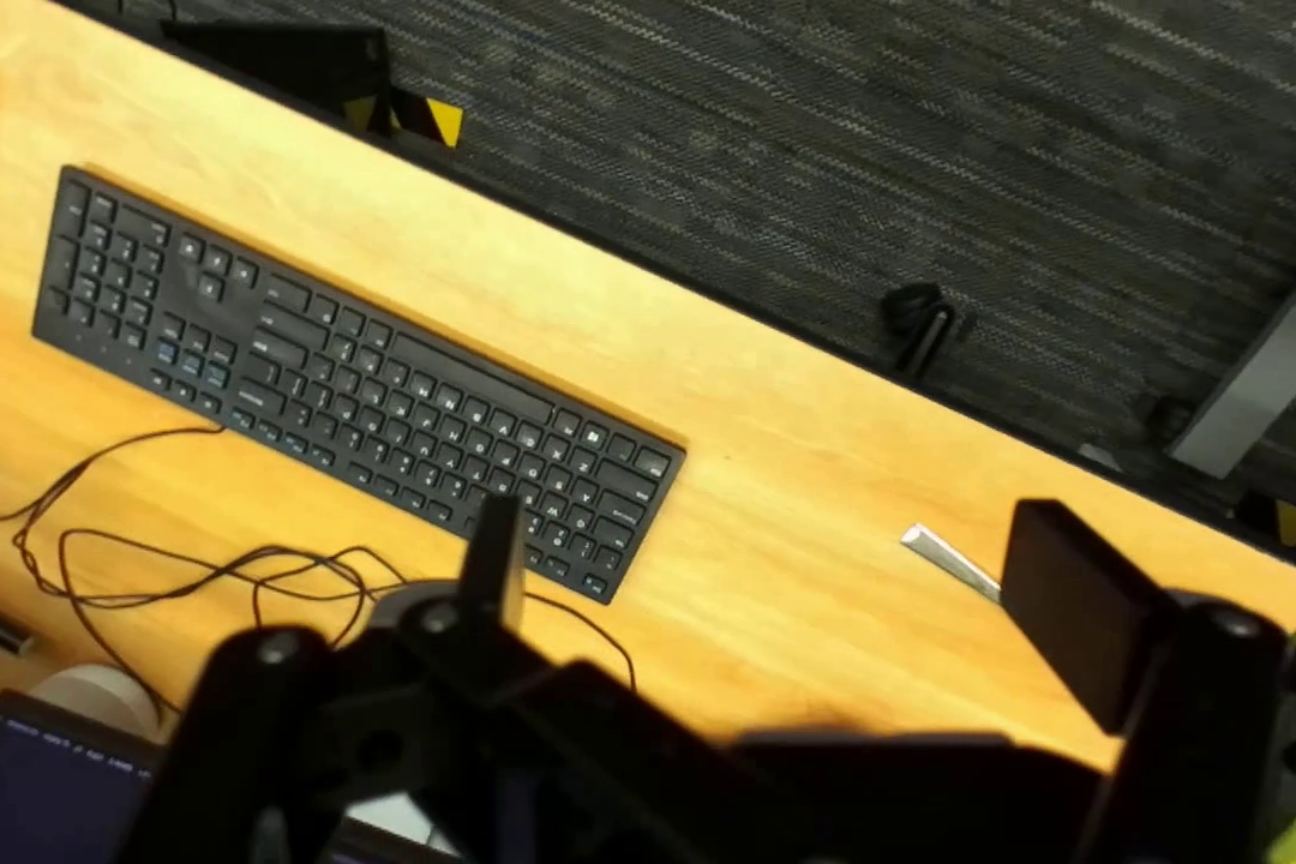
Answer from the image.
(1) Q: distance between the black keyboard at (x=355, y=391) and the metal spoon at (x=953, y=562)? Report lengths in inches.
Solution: 16.2 in
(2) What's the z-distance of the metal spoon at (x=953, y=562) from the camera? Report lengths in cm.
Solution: 56.1 cm
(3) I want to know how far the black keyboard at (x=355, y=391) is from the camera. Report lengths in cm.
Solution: 60.2 cm
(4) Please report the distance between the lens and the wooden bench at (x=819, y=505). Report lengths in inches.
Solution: 22.2 in
